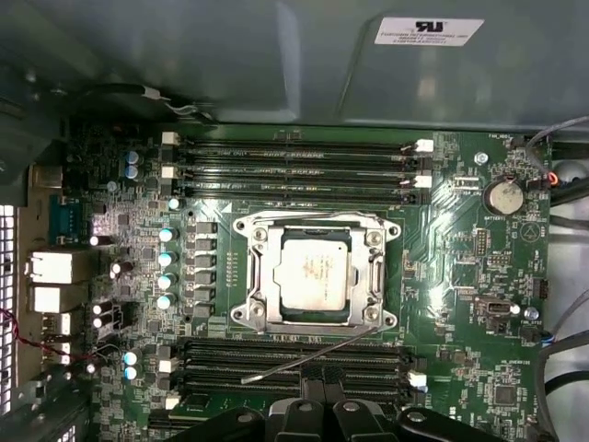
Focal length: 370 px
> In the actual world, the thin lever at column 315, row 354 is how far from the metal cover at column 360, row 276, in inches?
2.2 inches
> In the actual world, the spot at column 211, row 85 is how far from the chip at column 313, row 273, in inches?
4.6 inches
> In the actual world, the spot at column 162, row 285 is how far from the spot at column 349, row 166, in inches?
5.3 inches
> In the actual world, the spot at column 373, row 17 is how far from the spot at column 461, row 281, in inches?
6.7 inches
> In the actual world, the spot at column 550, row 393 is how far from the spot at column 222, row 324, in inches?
8.6 inches
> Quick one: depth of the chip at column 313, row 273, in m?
0.218 meters
